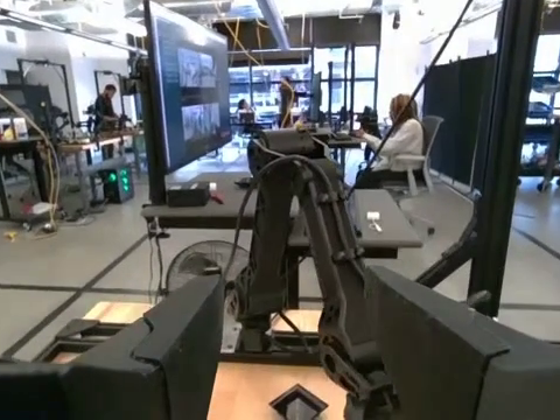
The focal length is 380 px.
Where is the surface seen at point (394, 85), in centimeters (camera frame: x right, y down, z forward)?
(151.2, -164.3, 510.2)

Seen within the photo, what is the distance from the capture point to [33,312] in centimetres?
231.2

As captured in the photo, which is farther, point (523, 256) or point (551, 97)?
point (551, 97)

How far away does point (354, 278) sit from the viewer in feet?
1.24

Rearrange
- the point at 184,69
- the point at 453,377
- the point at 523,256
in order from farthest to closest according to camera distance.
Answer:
the point at 523,256 > the point at 184,69 > the point at 453,377

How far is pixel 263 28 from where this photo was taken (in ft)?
16.41

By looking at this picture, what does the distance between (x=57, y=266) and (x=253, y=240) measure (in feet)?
9.83

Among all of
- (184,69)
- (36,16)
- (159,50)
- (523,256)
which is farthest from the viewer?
(36,16)

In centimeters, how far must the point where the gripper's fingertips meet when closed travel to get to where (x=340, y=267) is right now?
27.6

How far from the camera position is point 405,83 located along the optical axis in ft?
16.79

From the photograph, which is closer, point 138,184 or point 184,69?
point 184,69

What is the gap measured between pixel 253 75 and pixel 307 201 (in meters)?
4.68

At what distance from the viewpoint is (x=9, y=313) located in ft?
7.52

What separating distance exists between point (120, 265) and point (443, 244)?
107.73 inches

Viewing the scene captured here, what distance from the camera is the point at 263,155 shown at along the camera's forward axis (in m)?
0.46

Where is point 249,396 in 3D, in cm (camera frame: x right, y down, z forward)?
(-4.8, 28.6, 57.3)

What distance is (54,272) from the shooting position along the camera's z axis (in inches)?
112.30

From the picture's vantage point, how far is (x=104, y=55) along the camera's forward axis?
202.70 inches

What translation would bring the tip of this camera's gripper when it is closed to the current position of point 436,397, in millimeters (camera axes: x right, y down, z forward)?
(27, 16, -37)

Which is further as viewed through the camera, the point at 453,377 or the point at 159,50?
the point at 159,50

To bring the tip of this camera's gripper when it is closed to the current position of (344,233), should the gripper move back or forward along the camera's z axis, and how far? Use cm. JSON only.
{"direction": "forward", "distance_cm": 27.9}

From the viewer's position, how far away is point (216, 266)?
78.85 inches

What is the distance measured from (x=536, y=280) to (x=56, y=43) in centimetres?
590.2

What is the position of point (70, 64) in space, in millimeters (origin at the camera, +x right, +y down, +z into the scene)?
(-2835, -1968, 4927)

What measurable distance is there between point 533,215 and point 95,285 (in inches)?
163.43

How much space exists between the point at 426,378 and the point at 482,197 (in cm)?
55.0

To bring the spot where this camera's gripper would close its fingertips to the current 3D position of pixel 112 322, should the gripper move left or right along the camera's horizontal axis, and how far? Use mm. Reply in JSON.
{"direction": "left", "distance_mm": 347}
